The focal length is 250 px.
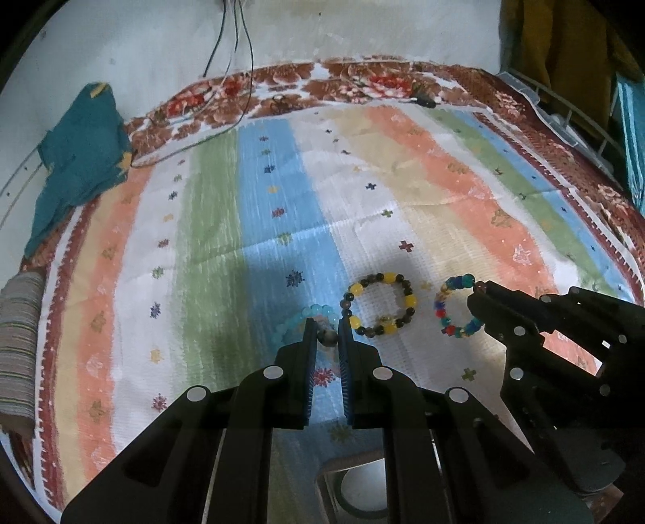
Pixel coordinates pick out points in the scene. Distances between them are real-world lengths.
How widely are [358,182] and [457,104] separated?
0.63 metres

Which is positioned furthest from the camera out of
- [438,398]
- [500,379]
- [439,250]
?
[439,250]

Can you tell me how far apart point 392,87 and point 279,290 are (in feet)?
2.44

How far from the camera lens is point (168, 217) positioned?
0.35 meters

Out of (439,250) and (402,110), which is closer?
(439,250)

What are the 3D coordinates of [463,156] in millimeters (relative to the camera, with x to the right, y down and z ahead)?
(293, -234, 434)

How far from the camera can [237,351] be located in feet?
0.78

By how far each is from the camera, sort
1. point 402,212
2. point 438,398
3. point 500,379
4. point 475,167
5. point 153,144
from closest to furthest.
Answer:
point 438,398
point 500,379
point 402,212
point 475,167
point 153,144

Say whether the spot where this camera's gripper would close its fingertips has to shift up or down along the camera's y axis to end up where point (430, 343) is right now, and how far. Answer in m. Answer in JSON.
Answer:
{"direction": "down", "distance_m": 0.047}

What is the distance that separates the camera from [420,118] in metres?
0.53

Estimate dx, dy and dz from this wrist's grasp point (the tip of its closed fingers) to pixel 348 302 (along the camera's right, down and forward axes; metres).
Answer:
(0.023, 0.004, 0.134)

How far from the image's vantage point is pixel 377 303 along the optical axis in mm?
265

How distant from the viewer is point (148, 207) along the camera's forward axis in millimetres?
373

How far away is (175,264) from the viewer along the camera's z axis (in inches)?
11.79

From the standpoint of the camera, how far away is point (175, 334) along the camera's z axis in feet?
0.80

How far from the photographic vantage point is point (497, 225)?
32.3 cm

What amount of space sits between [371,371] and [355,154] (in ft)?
1.38

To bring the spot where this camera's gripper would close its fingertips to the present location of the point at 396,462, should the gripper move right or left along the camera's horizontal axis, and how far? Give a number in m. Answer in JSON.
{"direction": "right", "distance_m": 0.016}

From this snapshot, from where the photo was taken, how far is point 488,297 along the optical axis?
12.8 centimetres

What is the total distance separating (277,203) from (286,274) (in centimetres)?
12.6

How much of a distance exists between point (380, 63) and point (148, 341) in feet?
3.40

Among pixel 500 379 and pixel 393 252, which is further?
pixel 393 252

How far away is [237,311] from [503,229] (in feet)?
1.32

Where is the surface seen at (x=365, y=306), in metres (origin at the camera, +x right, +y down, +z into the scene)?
(0.041, 0.044, 0.264)

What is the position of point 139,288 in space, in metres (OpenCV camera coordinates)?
(-0.265, 0.032, 0.276)

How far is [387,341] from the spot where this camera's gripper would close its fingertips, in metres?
0.14

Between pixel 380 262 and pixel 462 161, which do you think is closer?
pixel 380 262
